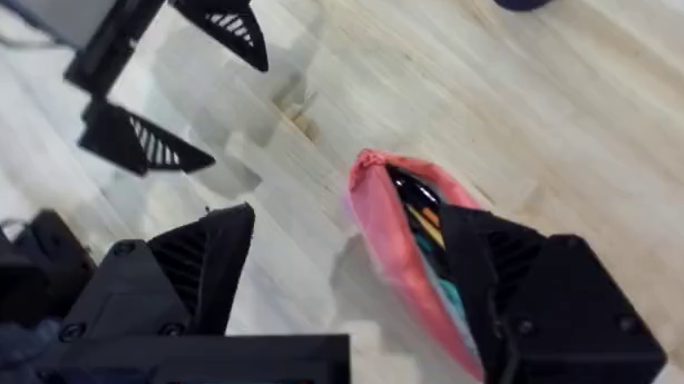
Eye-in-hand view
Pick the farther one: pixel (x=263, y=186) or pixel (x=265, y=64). Pixel (x=263, y=186)
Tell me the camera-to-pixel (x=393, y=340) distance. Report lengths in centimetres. About 42.3 centimetres
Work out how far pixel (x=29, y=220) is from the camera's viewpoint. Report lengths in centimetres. About 51.3 centimetres
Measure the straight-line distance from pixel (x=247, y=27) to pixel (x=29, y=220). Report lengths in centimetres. About 39.4 centimetres
